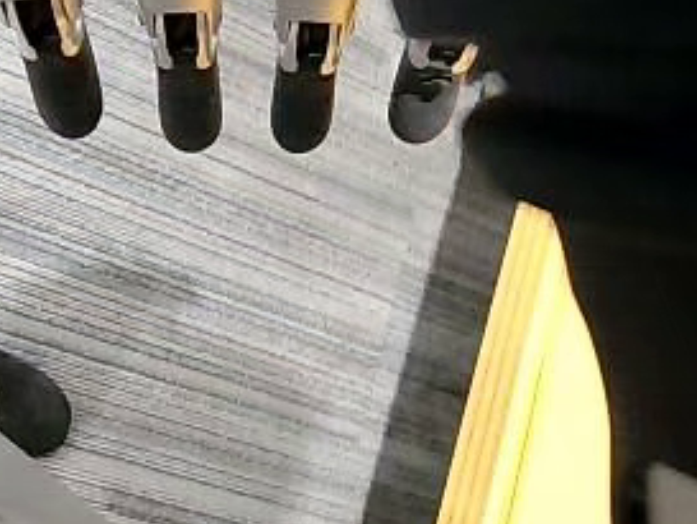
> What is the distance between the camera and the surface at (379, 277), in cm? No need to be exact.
67 cm
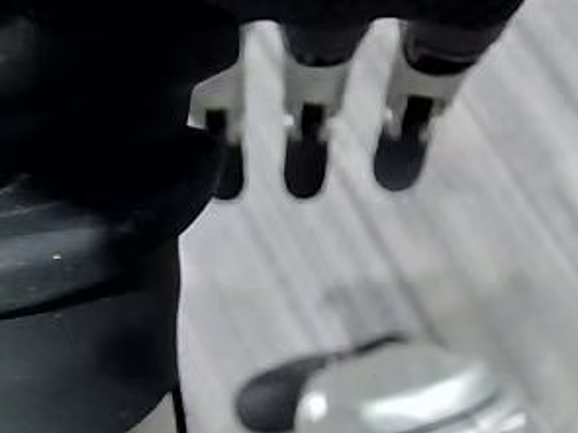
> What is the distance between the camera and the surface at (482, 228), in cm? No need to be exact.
61 cm
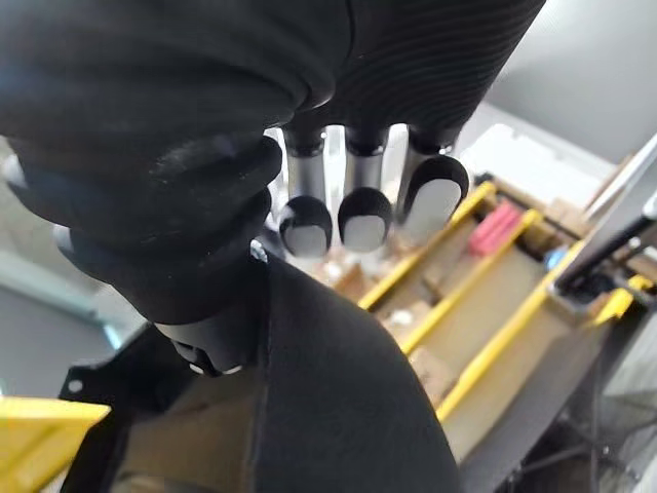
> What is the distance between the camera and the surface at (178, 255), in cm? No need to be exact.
6 cm
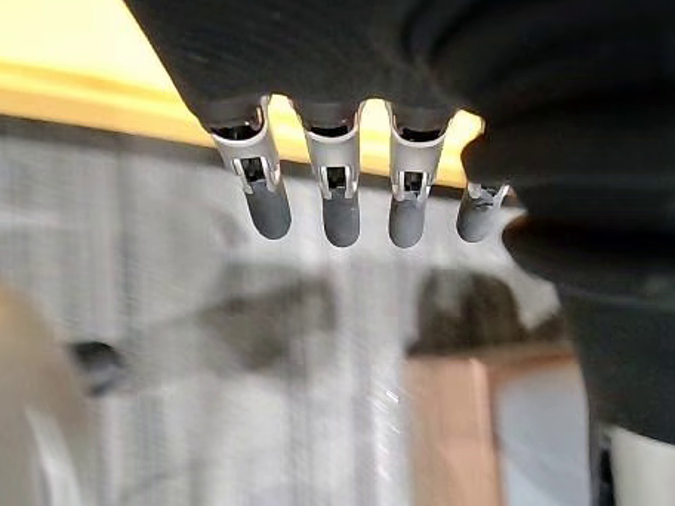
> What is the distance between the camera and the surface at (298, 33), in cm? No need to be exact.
7 cm
